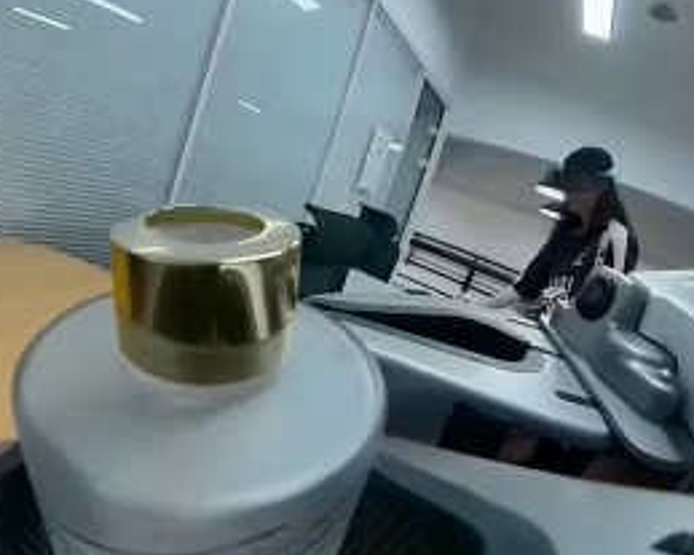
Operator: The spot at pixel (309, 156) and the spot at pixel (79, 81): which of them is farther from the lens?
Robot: The spot at pixel (309, 156)
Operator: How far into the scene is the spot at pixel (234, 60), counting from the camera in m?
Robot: 1.44 m
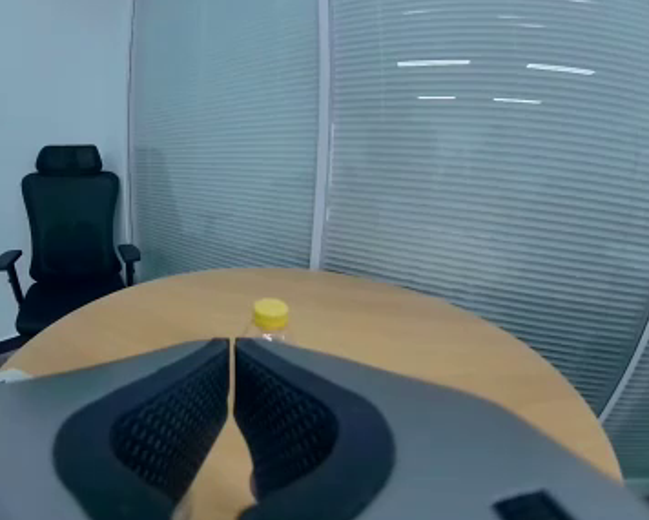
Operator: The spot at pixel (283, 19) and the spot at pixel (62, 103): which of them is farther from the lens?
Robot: The spot at pixel (62, 103)
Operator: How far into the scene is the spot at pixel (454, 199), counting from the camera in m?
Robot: 0.73 m
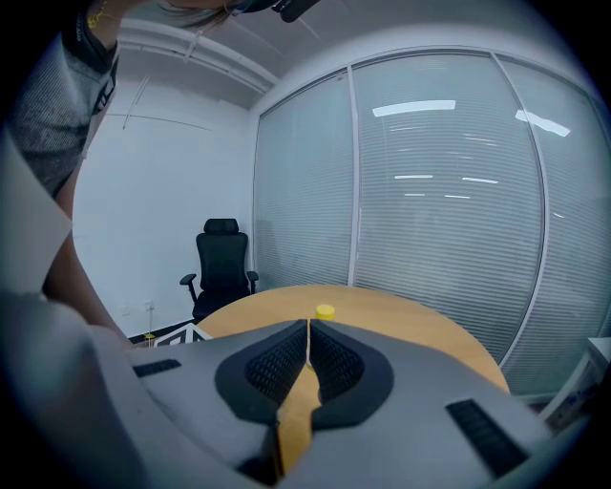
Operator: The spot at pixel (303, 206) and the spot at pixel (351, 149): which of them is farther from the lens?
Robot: The spot at pixel (303, 206)
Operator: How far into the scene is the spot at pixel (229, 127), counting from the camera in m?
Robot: 1.22 m
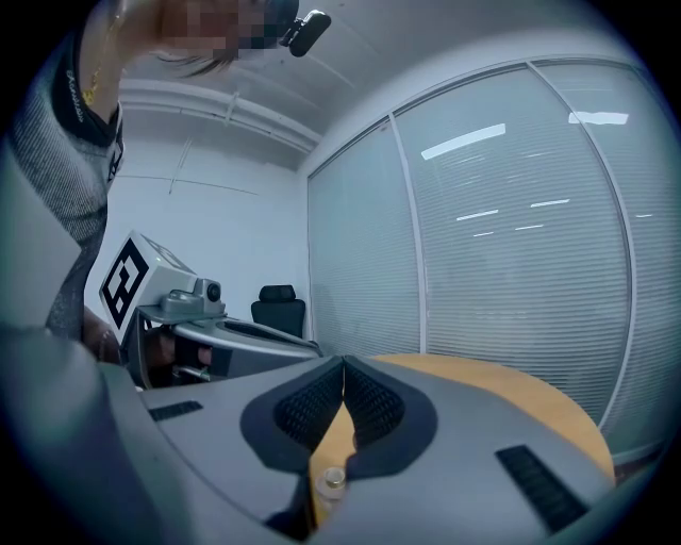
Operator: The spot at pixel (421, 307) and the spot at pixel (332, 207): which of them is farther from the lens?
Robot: The spot at pixel (332, 207)
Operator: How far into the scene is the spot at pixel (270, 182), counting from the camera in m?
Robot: 1.55 m
